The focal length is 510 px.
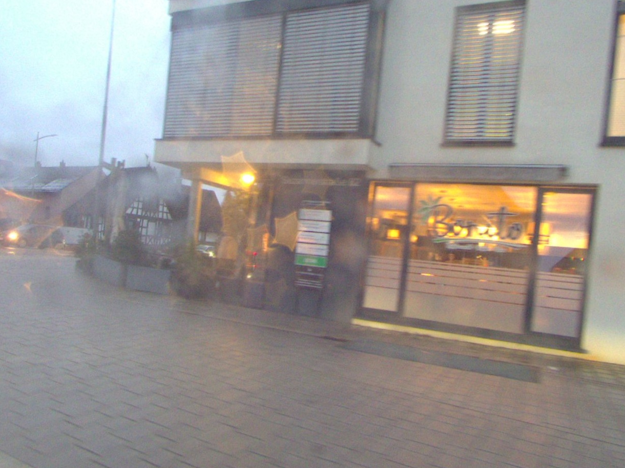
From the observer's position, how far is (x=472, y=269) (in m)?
9.16

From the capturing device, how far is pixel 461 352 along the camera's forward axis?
8941mm

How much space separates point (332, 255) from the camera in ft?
33.1

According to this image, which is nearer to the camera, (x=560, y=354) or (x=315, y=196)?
(x=560, y=354)

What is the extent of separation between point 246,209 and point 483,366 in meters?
6.35

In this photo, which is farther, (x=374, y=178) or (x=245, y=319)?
(x=374, y=178)

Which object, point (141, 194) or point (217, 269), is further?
point (141, 194)

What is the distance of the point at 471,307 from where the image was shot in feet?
30.0

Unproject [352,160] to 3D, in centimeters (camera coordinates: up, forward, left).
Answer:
(128, 936, -73)

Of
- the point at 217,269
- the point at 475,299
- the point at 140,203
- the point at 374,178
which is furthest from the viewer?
the point at 140,203

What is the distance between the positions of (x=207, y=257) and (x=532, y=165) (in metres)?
6.48

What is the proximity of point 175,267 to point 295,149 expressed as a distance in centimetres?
421

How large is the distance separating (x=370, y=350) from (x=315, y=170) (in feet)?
13.6

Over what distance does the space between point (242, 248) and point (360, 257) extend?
3.16m

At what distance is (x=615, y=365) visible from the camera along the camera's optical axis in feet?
26.2

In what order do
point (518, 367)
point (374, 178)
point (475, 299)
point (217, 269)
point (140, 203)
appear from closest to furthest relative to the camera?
point (518, 367) < point (475, 299) < point (374, 178) < point (217, 269) < point (140, 203)

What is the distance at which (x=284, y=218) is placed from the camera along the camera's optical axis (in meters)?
10.5

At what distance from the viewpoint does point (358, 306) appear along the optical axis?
9889mm

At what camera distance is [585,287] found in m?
8.44

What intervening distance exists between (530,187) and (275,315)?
17.3 feet

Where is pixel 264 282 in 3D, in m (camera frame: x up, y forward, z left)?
(-0.99, 10.66, 1.02)

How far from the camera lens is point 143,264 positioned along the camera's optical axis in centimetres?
1207

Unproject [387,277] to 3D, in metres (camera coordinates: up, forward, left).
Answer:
(-0.81, 9.83, -1.45)
